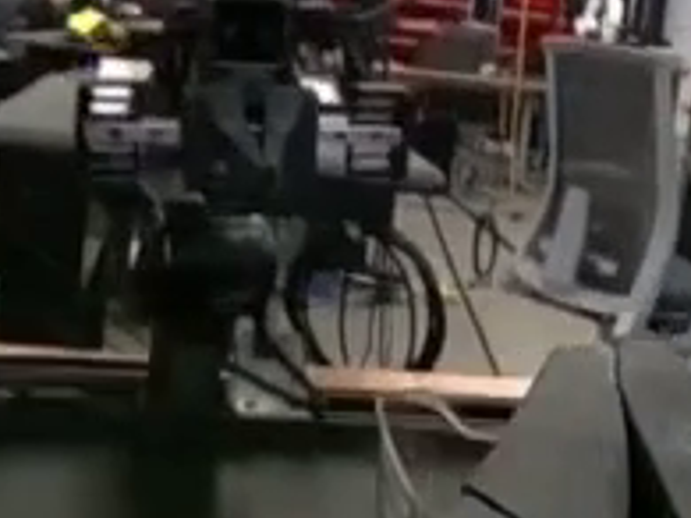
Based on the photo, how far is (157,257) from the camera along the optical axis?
2.499 feet

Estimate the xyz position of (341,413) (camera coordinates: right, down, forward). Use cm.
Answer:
(0.1, 11.0, 84.1)

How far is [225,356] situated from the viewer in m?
0.806

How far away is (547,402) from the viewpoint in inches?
3.57

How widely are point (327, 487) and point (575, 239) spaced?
2500mm

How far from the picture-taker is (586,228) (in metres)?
3.123

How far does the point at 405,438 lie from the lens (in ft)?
2.699

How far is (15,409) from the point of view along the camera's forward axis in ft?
2.578

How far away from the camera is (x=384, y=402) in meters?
0.865

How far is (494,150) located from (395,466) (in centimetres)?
471.1

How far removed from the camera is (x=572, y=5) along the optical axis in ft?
17.880

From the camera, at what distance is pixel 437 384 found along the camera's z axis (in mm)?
950

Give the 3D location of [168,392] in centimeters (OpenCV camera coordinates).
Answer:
(-11.5, 8.8, 79.4)

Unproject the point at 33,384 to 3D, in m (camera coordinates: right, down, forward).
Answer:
(-0.209, 0.085, 0.818)
